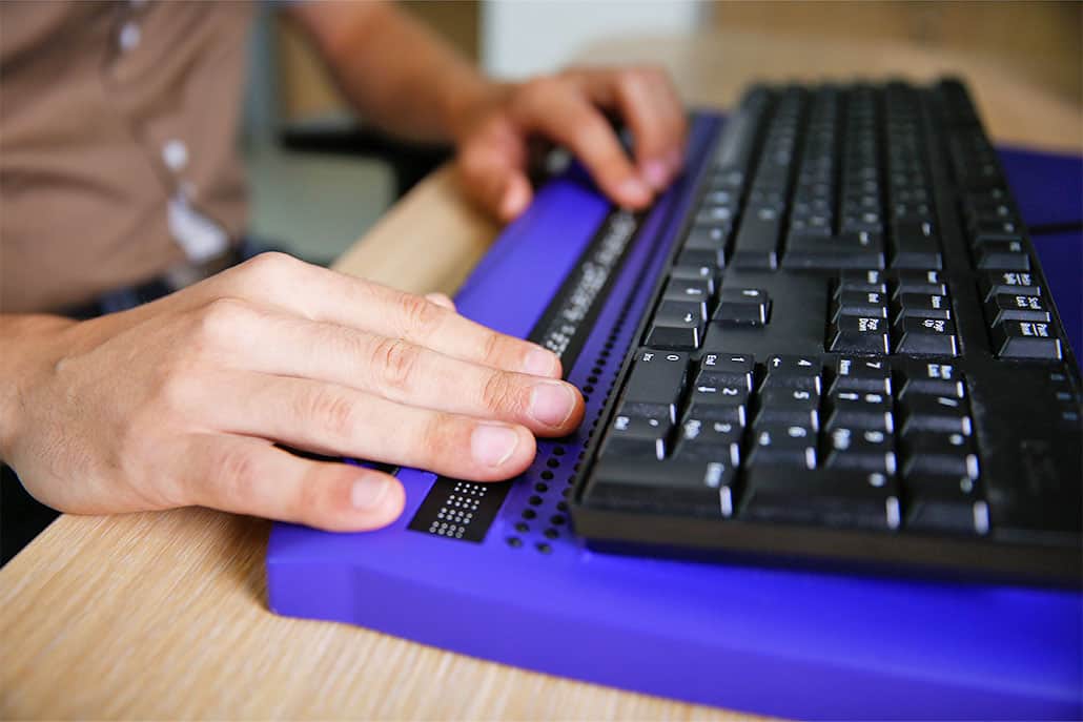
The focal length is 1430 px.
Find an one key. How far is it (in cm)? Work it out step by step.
Location: (822, 498)
Opposite edges: (746, 493), (898, 503)
Span in pixels = √((898 - 746)² + (503 - 493)²) = 152 px
Physical span ≈ 3.5 cm
Depth = focal length · physical span / span in pixels = 1430 · 3.5 / 152 = 32.9 cm
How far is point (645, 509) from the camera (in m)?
0.33
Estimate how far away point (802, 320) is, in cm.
40.4
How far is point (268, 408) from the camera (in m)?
0.37
